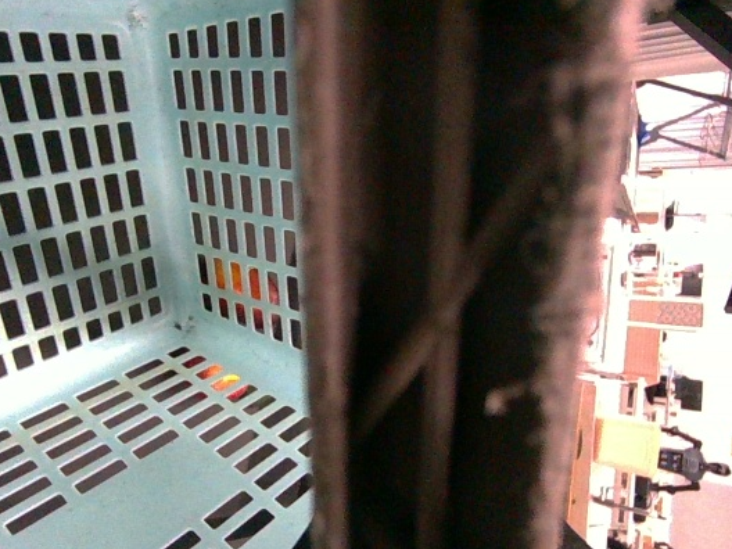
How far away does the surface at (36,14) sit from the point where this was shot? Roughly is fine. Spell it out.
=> Twenty-five centimetres
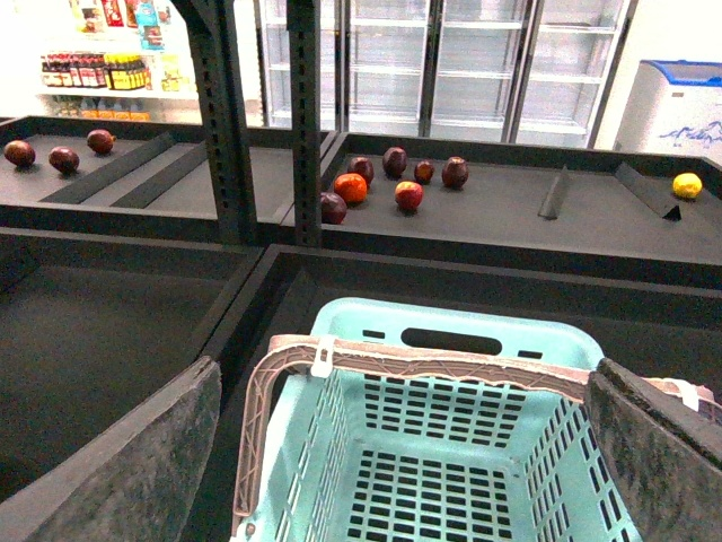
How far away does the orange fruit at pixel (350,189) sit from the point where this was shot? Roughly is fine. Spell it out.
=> One hundred twenty-three centimetres
